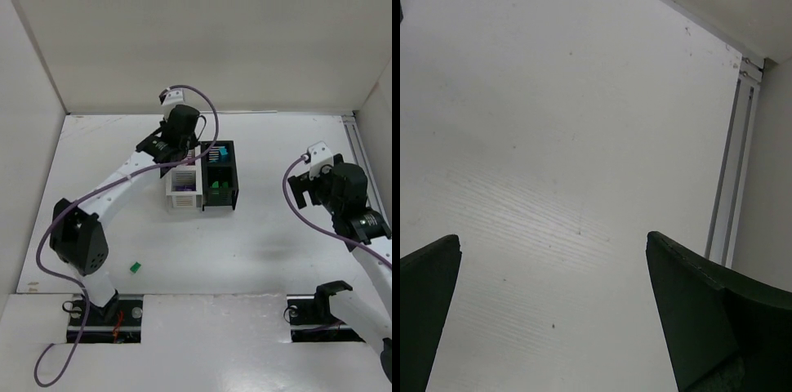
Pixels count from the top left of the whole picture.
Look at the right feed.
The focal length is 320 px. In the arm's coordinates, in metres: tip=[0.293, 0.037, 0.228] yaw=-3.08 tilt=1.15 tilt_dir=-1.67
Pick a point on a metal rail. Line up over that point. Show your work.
Metal rail: at (726, 180)
Going straight down, the gripper lands at: (495, 263)
Error right in the image ≈ 0.336 m
Error up in the image ≈ 0.123 m
Image right, in the arm's axes = (cos(yaw), sin(yaw)) = (cos(-3.08), sin(-3.08)) = (-0.998, -0.062)
Image up, in the arm's axes = (-sin(yaw), cos(yaw)) = (0.062, -0.998)
Move = error right · image right + error up · image up = 0.336 · (-0.998, -0.062) + 0.123 · (0.062, -0.998) = (-0.328, -0.144) m
Target = tip + move = (0.293, 0.037) + (-0.328, -0.144) = (-0.035, -0.107) m
Distance to move = √((-0.328)² + (-0.144)²) = 0.358 m
Already lined up (within 0.02 m)? 0.358 ≥ 0.02, so no
